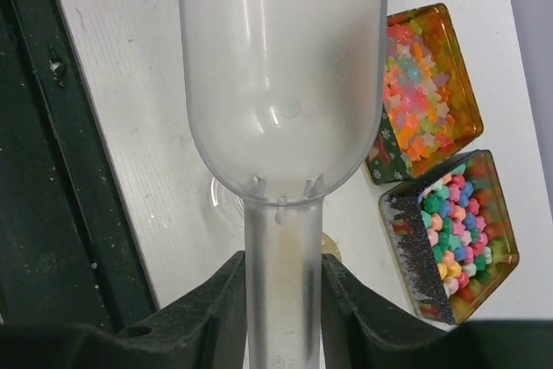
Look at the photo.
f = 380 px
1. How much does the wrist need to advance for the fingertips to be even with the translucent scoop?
Roughly 20 millimetres ahead of the tips.
